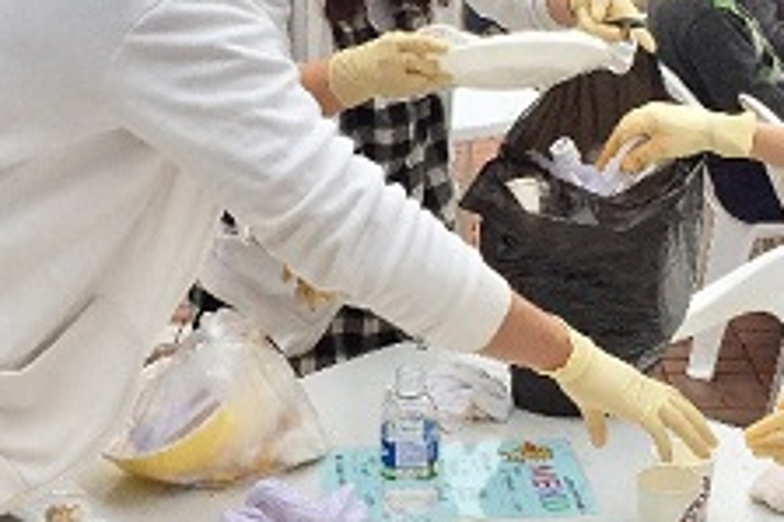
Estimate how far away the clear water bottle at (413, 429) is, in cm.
213.3
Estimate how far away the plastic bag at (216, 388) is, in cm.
211.9
